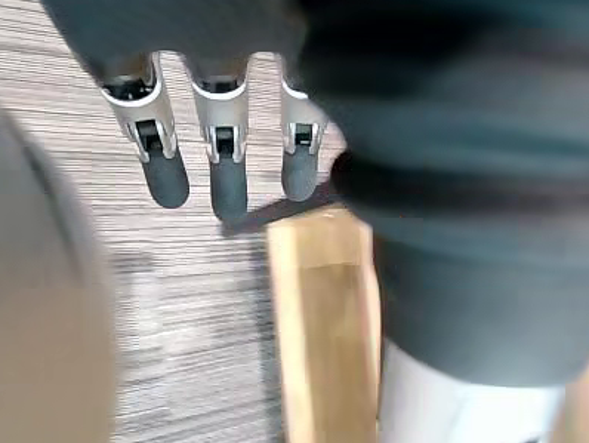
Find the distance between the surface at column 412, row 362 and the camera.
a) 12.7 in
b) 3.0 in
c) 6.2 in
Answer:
b
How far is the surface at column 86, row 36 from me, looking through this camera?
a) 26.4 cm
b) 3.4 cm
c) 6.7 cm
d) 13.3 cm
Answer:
c
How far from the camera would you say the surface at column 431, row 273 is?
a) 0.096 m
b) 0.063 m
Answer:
b
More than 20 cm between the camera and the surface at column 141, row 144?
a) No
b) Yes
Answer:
a
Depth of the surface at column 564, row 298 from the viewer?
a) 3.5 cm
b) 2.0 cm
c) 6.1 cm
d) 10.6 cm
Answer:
c
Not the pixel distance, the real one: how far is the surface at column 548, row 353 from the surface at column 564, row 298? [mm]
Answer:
11 mm.
